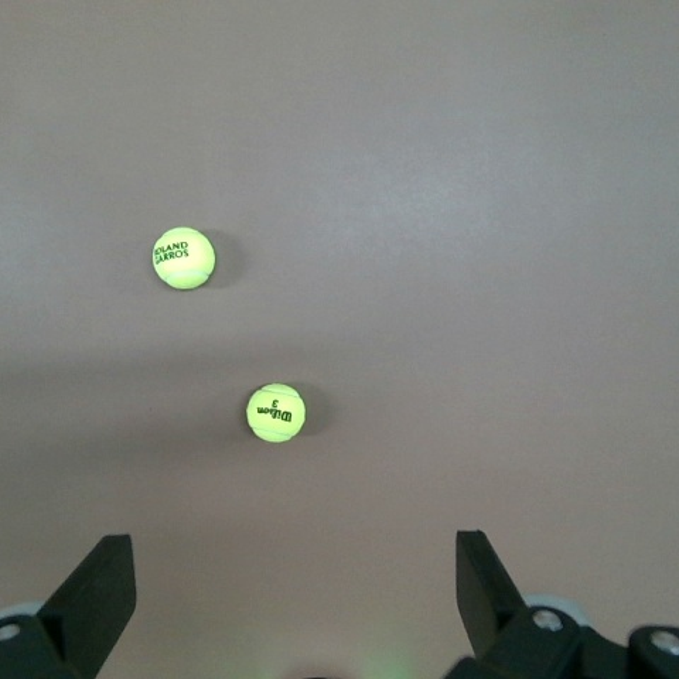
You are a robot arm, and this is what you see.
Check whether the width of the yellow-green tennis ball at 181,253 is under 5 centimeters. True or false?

false

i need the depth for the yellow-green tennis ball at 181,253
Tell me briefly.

Looks like 59.1 centimeters.

